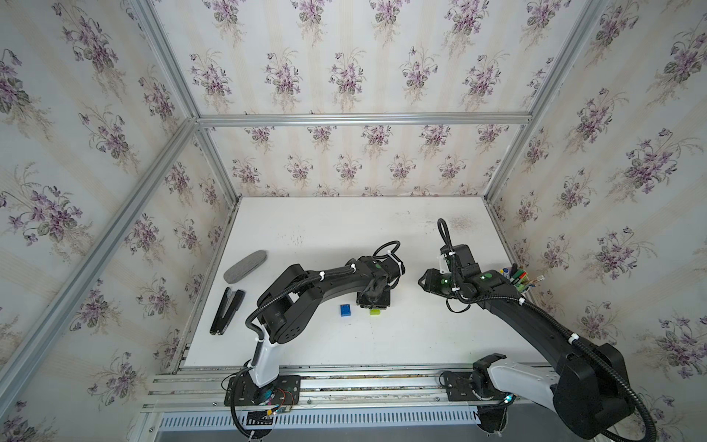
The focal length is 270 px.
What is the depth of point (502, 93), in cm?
92.2
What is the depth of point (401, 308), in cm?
90.2
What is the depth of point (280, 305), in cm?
51.2
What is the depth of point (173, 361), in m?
0.825
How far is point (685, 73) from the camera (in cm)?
55.6
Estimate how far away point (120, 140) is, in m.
0.667
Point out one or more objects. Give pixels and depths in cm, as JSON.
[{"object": "dark blue square lego brick", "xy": [345, 308], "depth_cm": 87.7}, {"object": "grey fabric pencil case", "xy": [242, 266], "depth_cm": 95.2}, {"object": "aluminium mounting rail", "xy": [183, 390], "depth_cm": 75.1}, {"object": "white vented cable duct", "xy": [286, 420], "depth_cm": 69.8}, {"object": "black stapler", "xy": [232, 298], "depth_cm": 88.7}]
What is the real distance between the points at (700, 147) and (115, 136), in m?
1.275
